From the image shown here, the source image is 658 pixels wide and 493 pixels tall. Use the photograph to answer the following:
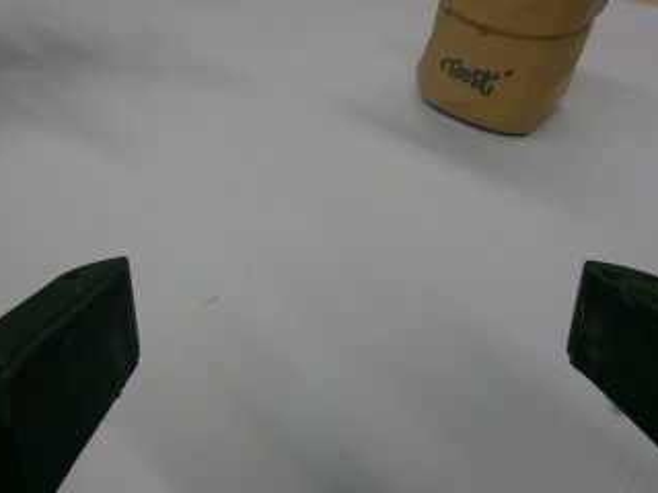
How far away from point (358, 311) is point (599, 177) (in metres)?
0.146

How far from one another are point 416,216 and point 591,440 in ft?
0.373

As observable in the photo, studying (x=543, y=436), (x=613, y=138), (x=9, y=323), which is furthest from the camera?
(x=613, y=138)

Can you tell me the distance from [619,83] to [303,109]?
0.198 m

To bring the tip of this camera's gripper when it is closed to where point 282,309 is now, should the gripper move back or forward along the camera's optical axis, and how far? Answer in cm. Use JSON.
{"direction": "forward", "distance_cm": 7.6}

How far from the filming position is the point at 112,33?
14.08 inches

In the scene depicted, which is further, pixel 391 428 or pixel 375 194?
pixel 375 194

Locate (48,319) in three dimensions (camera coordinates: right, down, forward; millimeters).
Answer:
(-41, 11, 63)

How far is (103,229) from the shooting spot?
0.221m

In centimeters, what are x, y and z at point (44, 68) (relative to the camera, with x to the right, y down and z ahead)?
(-21.5, -13.4, 32.7)

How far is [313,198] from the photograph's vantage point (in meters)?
0.230

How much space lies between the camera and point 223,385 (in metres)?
0.168

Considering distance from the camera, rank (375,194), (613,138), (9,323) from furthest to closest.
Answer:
1. (613,138)
2. (375,194)
3. (9,323)

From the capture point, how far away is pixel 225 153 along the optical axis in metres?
0.255

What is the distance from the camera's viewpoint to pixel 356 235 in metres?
0.213

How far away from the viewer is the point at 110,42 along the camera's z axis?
0.349 meters

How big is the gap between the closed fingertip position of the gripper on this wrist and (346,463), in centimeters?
7.6

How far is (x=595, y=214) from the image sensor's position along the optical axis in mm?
216

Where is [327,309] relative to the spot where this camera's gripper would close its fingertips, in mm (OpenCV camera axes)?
(-6, 20, 75)

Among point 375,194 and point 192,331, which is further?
point 375,194

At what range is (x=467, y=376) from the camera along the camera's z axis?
0.167 m

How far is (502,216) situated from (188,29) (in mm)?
290

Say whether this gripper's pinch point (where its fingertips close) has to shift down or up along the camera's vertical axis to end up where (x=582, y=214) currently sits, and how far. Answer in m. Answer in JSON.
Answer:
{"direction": "up", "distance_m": 0.022}

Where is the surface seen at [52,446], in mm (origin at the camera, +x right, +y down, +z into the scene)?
(-38, 28, 60)

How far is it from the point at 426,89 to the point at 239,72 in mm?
131

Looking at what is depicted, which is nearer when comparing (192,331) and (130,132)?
(192,331)

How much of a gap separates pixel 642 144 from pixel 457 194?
11.0 cm
